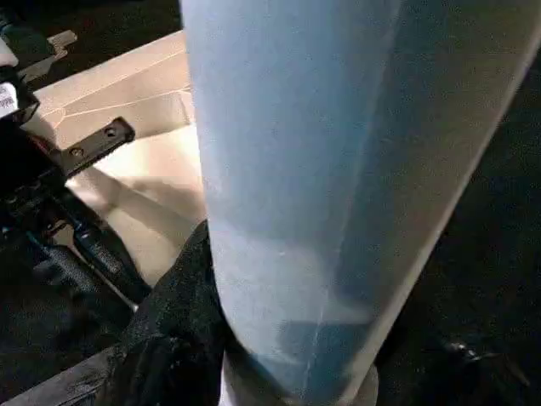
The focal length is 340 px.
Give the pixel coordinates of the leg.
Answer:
(339, 169)

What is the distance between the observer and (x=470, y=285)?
0.20m

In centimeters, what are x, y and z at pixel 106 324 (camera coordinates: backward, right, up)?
(-19.2, -9.4, -7.0)

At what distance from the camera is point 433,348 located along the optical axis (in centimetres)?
6.9

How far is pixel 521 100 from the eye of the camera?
34.8 cm

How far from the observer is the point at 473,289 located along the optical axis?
0.20 metres

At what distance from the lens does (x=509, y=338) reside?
0.18m

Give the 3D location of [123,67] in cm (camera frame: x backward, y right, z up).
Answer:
(-36.2, -15.7, 14.6)

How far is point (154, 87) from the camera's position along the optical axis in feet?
1.18

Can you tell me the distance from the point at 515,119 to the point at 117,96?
39.4 centimetres

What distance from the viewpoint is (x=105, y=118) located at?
11.95 inches

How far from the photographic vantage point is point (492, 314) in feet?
0.61
